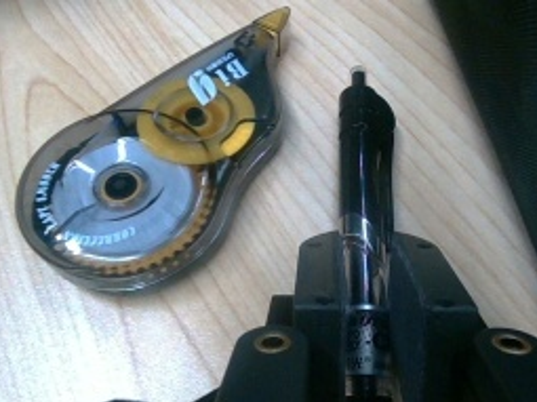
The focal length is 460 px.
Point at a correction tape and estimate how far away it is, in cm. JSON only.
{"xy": [135, 182], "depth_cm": 11.1}
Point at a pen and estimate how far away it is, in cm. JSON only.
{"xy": [365, 110], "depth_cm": 11.4}
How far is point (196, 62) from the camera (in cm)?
12.9
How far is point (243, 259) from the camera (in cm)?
11.8
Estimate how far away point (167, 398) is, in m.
0.102
